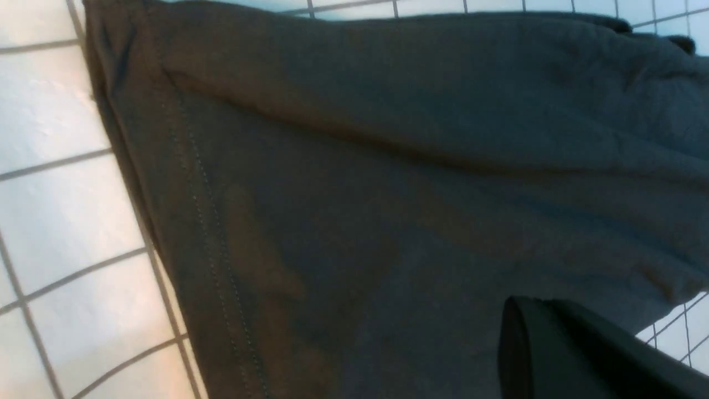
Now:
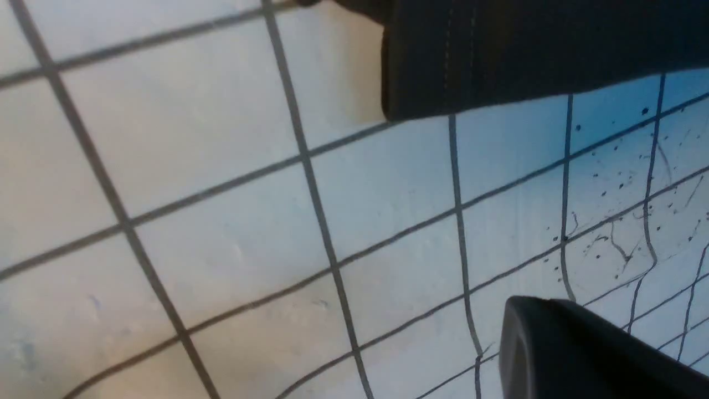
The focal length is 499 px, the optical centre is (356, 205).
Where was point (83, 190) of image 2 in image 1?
out of view
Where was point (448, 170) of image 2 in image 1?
out of view
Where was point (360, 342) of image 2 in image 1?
out of view
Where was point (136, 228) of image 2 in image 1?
out of view
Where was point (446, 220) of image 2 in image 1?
out of view
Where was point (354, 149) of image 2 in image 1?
out of view
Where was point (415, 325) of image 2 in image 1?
out of view
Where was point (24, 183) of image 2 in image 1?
out of view
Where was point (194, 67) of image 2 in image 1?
out of view
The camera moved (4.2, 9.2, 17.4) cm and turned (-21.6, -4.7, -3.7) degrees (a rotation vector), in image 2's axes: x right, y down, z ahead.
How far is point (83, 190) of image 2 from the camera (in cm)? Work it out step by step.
Same point in image 1: out of view, so can't triangulate
Depth by eye: about 11.3 cm
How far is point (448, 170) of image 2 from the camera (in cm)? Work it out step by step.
Same point in image 1: out of view, so can't triangulate
Depth by eye: about 15.9 cm
